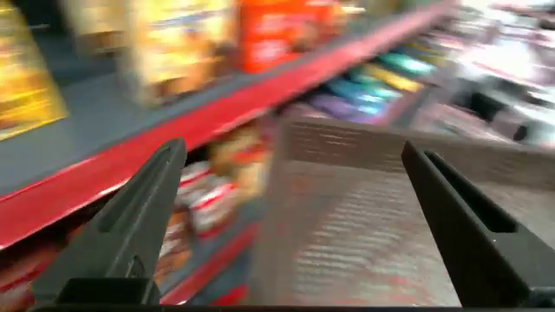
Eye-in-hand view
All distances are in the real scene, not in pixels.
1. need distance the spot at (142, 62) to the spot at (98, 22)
16.7 cm
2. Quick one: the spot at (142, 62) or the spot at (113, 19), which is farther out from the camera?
the spot at (113, 19)
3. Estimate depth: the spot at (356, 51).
63.1 cm
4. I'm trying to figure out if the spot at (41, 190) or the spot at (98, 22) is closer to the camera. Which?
the spot at (41, 190)
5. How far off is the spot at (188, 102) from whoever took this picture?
39.5 cm
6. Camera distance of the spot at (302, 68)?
52.1 cm
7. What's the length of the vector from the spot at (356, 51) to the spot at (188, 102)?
41.4 cm
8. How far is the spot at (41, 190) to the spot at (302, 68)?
41.8 cm
